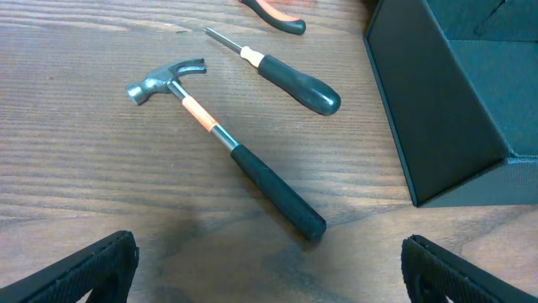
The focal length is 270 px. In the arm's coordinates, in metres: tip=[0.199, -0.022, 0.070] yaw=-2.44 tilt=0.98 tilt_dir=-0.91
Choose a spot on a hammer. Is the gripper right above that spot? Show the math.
Hammer: at (161, 81)
Going straight down, the gripper lands at: (259, 274)
Error right in the image ≈ -0.083 m
Error up in the image ≈ 0.138 m
Image right, in the arm's axes = (cos(yaw), sin(yaw)) = (cos(-2.44), sin(-2.44)) = (-0.764, -0.645)
Image up, in the arm's axes = (-sin(yaw), cos(yaw)) = (0.645, -0.764)
Move = error right × image right + error up × image up = -0.083 × (-0.764, -0.645) + 0.138 × (0.645, -0.764) = (0.152, -0.052) m
New position = tip + move = (0.199, -0.022) + (0.152, -0.052) = (0.351, -0.074) m
Length of the move = √(0.152² + (-0.052)²) = 0.161 m
Lined up (within 0.02 m)? 0.161 ≥ 0.02, so no
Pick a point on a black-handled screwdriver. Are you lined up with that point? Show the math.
Black-handled screwdriver: at (313, 93)
Going straight down, the gripper lands at: (259, 274)
Error right in the image ≈ 0.038 m
Error up in the image ≈ 0.132 m
Image right, in the arm's axes = (cos(yaw), sin(yaw)) = (cos(-2.44), sin(-2.44)) = (-0.764, -0.645)
Image up, in the arm's axes = (-sin(yaw), cos(yaw)) = (0.645, -0.764)
Move = error right × image right + error up × image up = 0.038 × (-0.764, -0.645) + 0.132 × (0.645, -0.764) = (0.056, -0.125) m
New position = tip + move = (0.199, -0.022) + (0.056, -0.125) = (0.255, -0.147) m
Length of the move = √(0.056² + (-0.125)²) = 0.137 m
Lined up (within 0.02 m)? 0.137 ≥ 0.02, so no
